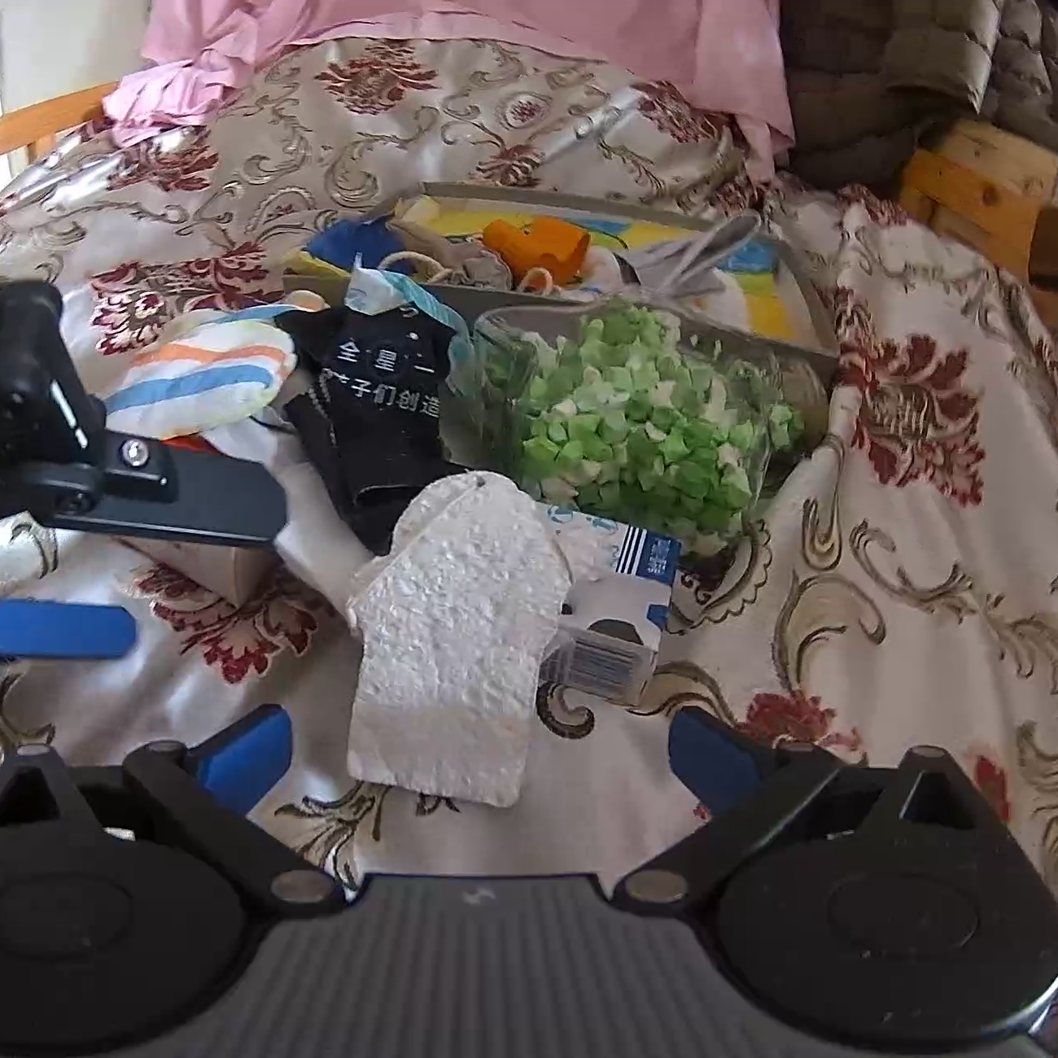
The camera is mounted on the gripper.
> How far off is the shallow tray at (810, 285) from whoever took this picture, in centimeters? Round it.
37
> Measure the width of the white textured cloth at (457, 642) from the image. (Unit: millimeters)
60
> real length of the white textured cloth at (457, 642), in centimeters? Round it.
10
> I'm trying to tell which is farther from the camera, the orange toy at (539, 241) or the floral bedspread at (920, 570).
orange toy
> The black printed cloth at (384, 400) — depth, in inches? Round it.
9
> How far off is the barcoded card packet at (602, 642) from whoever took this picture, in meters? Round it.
0.19
